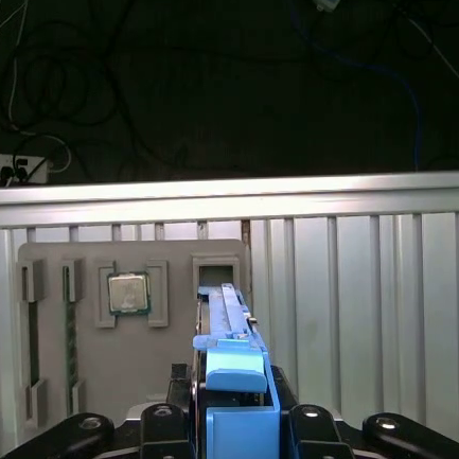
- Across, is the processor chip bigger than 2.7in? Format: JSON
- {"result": false}
